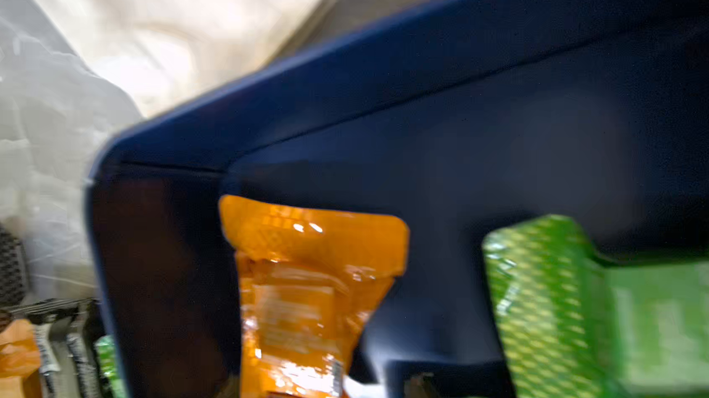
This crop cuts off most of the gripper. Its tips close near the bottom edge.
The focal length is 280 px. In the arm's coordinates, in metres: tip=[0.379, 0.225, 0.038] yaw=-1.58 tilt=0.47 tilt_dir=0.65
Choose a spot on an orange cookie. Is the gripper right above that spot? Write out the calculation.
Orange cookie: at (298, 299)
Where the gripper would land: (321, 377)
Error right in the picture ≈ -0.009 m
Error up in the picture ≈ 0.026 m
Picture right, in the arm's axes = (cos(yaw), sin(yaw)) = (cos(-1.58), sin(-1.58)) = (-0.009, -1.000)
Picture up, in the arm's axes = (-sin(yaw), cos(yaw)) = (1.000, -0.009)
Move = error right × picture right + error up × picture up = -0.009 × (-0.009, -1.000) + 0.026 × (1.000, -0.009) = (0.026, 0.009) m
Goal = tip + move = (0.379, 0.225) + (0.026, 0.009) = (0.405, 0.234) m
Length of the move = √(0.026² + 0.009²) = 0.028 m
Lined up (within 0.02 m)? 0.028 ≥ 0.02, so no
